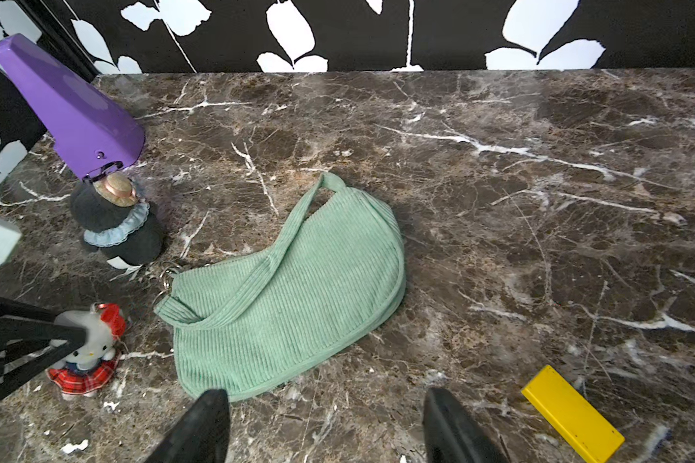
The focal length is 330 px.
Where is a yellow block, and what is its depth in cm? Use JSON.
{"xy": [573, 421], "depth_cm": 24.6}
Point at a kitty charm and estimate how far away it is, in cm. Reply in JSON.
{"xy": [92, 344], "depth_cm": 32.9}
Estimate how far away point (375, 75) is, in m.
0.53
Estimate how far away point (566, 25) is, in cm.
41.5
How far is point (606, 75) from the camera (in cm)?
42.7
